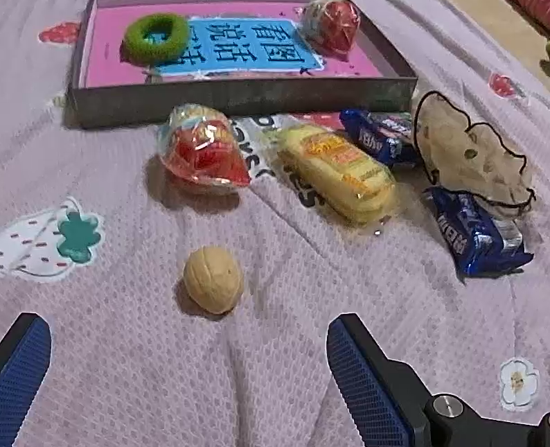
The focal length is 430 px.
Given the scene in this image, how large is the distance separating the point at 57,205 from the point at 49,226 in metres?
0.02

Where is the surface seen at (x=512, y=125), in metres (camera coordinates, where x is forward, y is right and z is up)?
(0.384, 0.250, 0.095)

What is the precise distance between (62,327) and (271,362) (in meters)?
0.10

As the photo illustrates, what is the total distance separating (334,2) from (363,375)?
1.329 feet

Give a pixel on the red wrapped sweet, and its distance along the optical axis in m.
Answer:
(203,154), 0.248 m

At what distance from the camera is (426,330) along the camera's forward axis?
0.22m

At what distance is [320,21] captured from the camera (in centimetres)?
40.5

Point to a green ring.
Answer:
(156, 37)

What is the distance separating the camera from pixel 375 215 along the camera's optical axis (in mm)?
263

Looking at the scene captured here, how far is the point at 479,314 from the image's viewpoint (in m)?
0.23

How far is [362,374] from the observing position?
0.321 feet

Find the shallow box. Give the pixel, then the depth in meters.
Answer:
(242, 101), 0.337 meters

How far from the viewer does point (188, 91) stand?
1.034ft

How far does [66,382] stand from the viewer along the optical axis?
0.17 m

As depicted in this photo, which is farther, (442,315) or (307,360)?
(442,315)

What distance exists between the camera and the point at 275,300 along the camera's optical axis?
8.82 inches

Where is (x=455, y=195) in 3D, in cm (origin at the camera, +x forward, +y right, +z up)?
(26.5, 12.0, 1.7)

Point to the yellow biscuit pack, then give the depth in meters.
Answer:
(337, 172), 0.262 meters

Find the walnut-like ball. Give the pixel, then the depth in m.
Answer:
(213, 282), 0.209 m

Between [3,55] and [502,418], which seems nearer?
[502,418]

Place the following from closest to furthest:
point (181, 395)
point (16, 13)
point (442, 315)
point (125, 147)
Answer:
1. point (181, 395)
2. point (442, 315)
3. point (125, 147)
4. point (16, 13)

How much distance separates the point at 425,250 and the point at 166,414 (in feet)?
0.58
